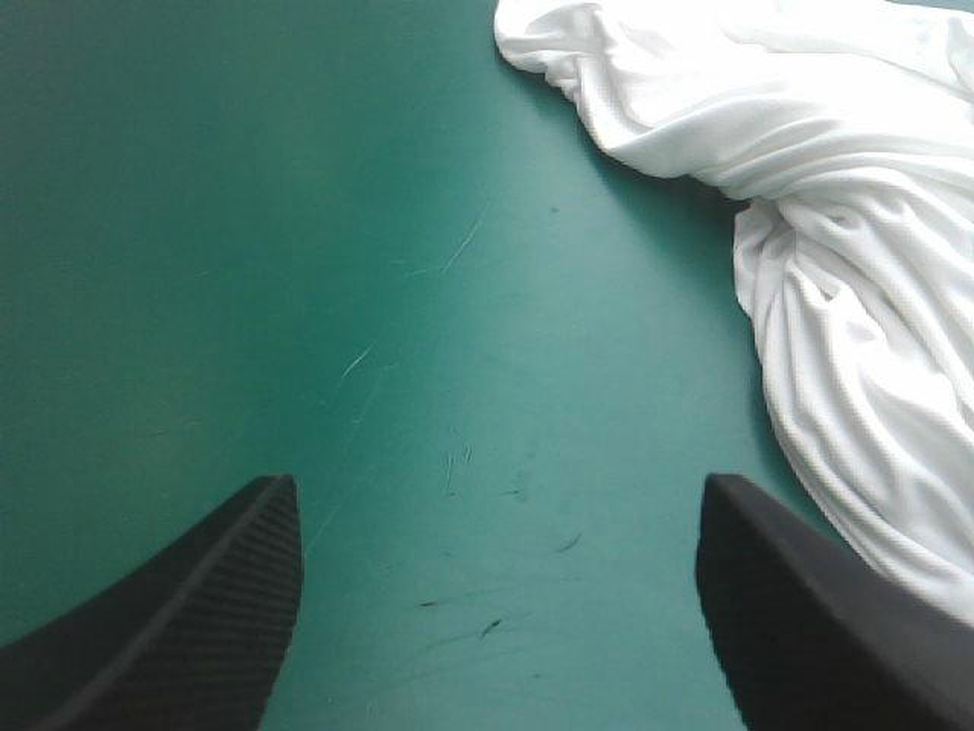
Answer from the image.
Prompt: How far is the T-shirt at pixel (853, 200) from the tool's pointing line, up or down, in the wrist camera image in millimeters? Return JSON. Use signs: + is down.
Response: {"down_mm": -22}

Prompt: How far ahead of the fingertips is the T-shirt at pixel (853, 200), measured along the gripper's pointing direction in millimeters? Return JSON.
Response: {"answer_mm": 161}

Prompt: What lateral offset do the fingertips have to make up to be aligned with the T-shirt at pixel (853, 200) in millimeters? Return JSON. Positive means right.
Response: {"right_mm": 127}

